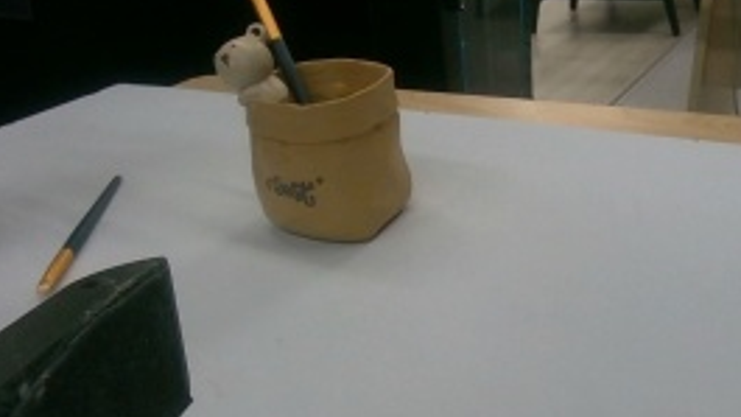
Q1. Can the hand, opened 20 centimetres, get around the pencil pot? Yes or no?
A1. yes

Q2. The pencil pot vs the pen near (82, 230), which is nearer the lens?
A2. the pencil pot

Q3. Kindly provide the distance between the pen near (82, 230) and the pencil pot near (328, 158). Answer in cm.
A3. 17.7 centimetres

